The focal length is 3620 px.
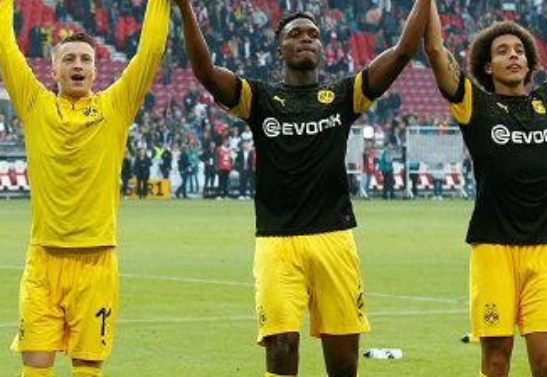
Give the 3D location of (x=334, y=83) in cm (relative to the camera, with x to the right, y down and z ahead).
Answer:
(33, -58, 1995)

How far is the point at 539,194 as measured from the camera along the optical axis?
19.6 meters

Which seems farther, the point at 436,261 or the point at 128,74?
the point at 436,261

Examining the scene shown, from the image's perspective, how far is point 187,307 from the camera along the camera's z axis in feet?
137

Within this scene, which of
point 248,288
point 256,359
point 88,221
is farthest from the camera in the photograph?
point 248,288

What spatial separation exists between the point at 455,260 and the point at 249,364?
26.3 meters

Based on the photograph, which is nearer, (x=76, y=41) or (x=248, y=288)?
(x=76, y=41)

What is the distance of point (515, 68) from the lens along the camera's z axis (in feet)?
65.3

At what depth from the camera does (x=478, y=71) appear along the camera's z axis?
20.7m

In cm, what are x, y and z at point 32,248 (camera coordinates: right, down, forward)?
(-129, 32, 1931)

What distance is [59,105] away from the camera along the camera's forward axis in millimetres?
19641

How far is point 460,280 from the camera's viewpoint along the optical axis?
1971 inches

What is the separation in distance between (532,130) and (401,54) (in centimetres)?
95

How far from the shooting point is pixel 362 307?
19.7 m

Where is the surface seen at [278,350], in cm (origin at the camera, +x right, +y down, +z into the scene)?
(3, 86, 1915)

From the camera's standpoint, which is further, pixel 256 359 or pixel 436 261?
pixel 436 261

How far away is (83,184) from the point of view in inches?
759

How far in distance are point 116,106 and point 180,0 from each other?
83cm

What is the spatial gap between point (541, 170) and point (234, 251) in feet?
134

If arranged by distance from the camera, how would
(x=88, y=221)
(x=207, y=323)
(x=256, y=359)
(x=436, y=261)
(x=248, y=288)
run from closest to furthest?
(x=88, y=221) → (x=256, y=359) → (x=207, y=323) → (x=248, y=288) → (x=436, y=261)

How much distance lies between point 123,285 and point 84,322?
28.3 metres

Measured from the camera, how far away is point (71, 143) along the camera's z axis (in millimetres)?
19381

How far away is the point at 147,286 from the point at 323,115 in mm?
27492
